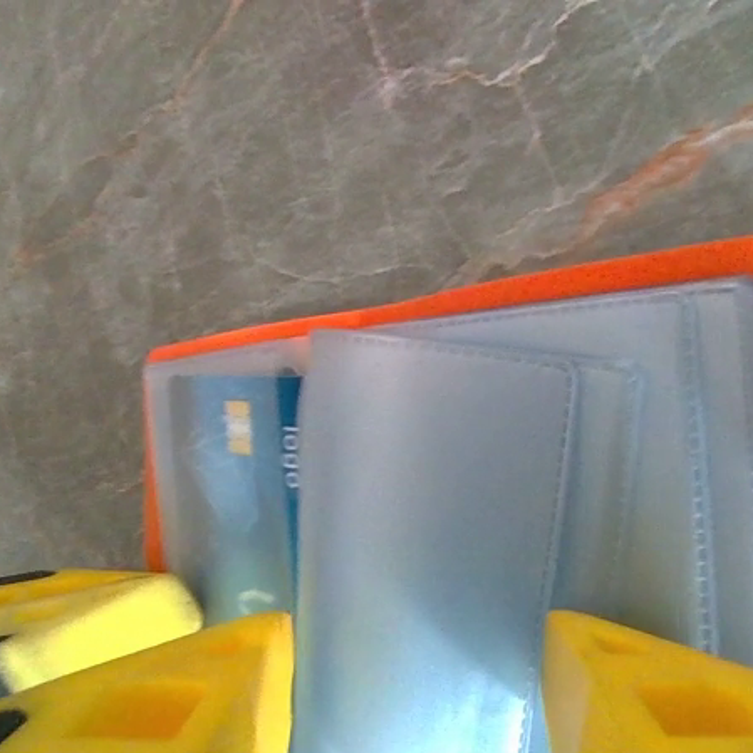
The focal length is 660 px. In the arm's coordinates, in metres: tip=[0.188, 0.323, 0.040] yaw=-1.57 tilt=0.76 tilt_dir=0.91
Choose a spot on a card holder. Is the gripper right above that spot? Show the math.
Card holder: pixel (435, 453)
Spot straight below the gripper: (468, 618)
Gap right in the image ≈ -0.005 m
Gap up in the image ≈ 0.025 m
Image right, in the arm's axes = (cos(yaw), sin(yaw)) = (cos(-1.57), sin(-1.57)) = (0.001, -1.000)
Image up, in the arm's axes = (-sin(yaw), cos(yaw)) = (1.000, 0.001)
Move = gap right × image right + gap up × image up = -0.005 × (0.001, -1.000) + 0.025 × (1.000, 0.001) = (0.025, 0.005) m
Goal = tip + move = (0.188, 0.323) + (0.025, 0.005) = (0.213, 0.328) m
Distance to move = √(0.025² + 0.005²) = 0.025 m
Lined up (within 0.02 m)? 0.025 ≥ 0.02, so no
